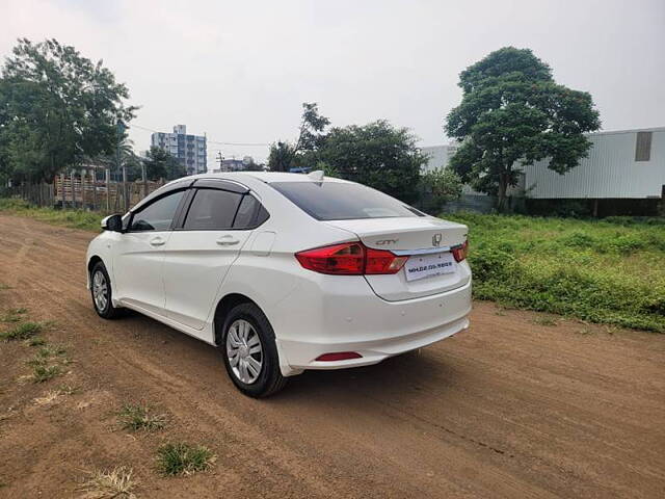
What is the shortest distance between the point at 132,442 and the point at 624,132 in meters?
33.3

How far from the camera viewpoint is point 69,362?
3.88 m

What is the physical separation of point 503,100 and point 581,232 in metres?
15.1

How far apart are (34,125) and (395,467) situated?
32.0m

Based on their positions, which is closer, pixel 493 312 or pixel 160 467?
pixel 160 467

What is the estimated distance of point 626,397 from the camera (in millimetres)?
3375

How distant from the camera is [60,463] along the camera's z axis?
2494 mm

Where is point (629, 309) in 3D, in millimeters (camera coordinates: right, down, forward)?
(3548, 715, 5512)

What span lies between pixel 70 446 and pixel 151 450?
487 mm

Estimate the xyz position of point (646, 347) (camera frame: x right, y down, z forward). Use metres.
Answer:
(3.05, 0.95, 4.47)

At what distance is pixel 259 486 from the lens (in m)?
2.33

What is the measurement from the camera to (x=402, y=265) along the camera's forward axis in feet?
9.86

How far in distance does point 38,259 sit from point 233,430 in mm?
8494

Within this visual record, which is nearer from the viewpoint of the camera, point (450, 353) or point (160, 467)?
point (160, 467)

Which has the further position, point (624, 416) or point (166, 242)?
point (166, 242)

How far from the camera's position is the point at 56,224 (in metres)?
19.8

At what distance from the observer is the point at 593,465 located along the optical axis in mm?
2531

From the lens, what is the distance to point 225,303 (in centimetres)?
344

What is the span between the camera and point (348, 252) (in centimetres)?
281

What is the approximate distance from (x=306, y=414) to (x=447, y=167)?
1048 inches

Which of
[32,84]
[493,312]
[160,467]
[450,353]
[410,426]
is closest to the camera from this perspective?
[160,467]

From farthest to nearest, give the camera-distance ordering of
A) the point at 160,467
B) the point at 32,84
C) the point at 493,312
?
1. the point at 32,84
2. the point at 493,312
3. the point at 160,467

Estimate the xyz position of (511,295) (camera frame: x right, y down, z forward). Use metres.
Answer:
(2.42, 0.62, 6.22)
